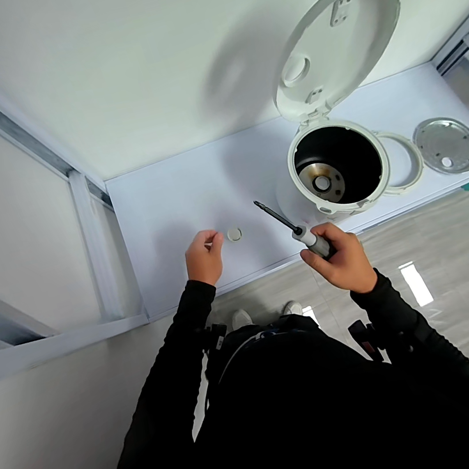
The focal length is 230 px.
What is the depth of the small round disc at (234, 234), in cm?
59.4
